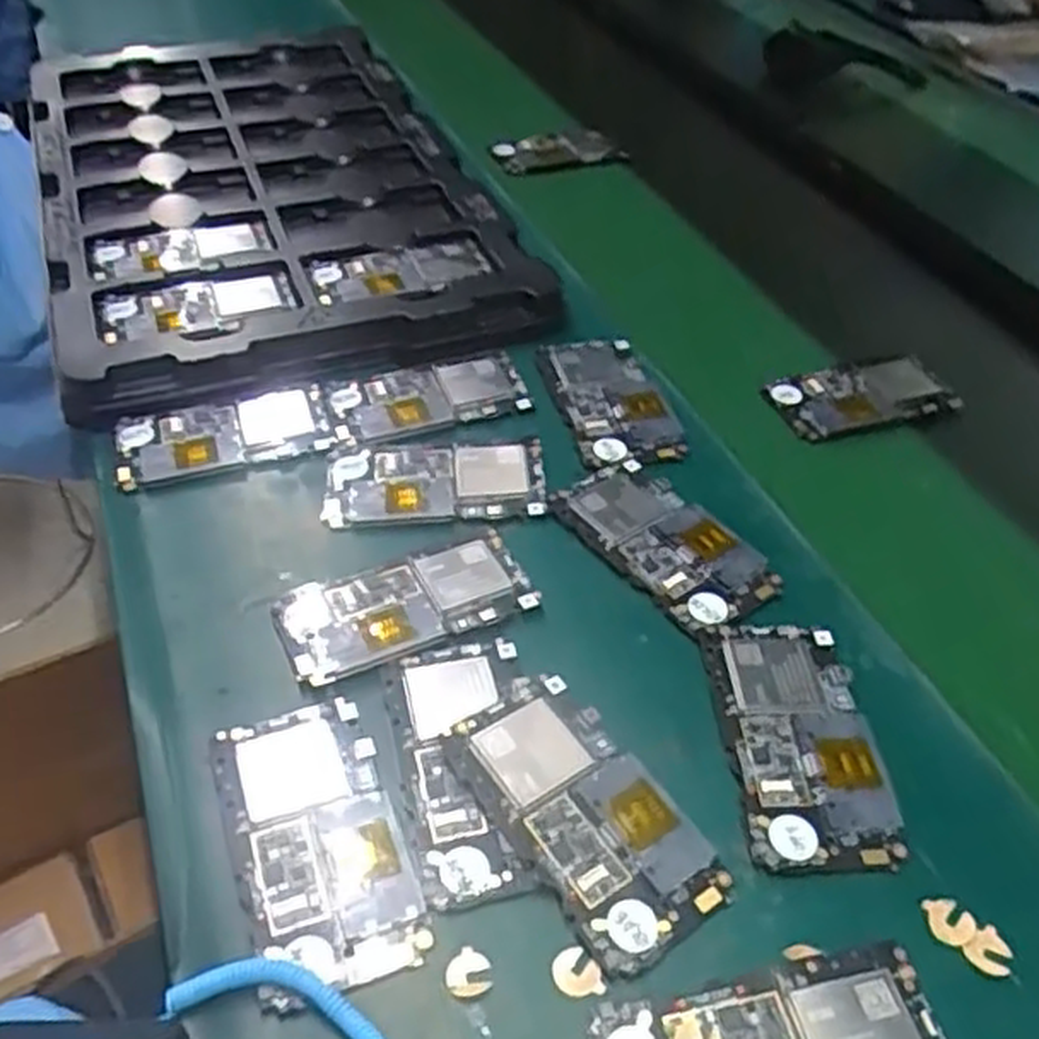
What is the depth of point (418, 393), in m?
0.62
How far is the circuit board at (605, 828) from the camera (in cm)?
41.0
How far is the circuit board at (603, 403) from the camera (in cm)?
62.6
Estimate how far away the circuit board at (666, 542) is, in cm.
53.5
